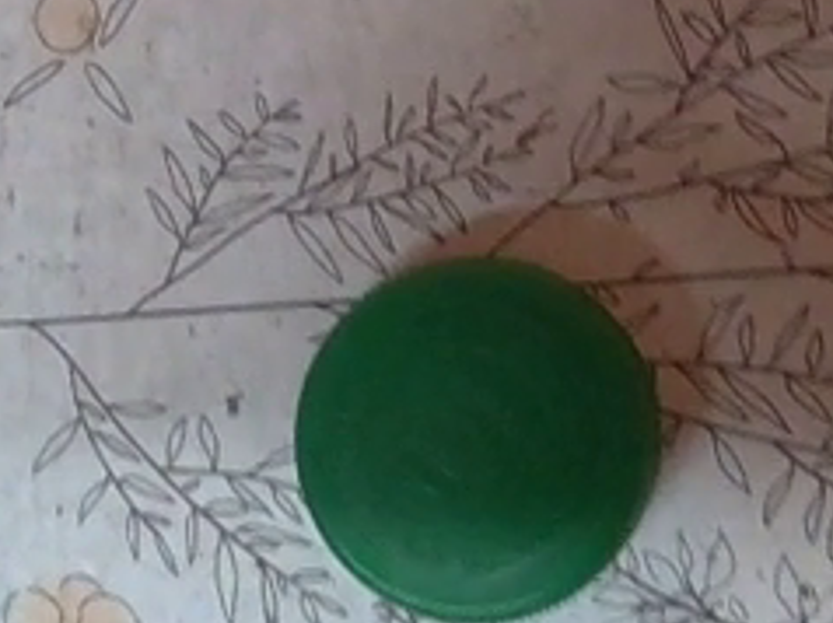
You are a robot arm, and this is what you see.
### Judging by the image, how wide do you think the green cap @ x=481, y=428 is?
3.8 cm.

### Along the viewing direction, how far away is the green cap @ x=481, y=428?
14.3 cm.

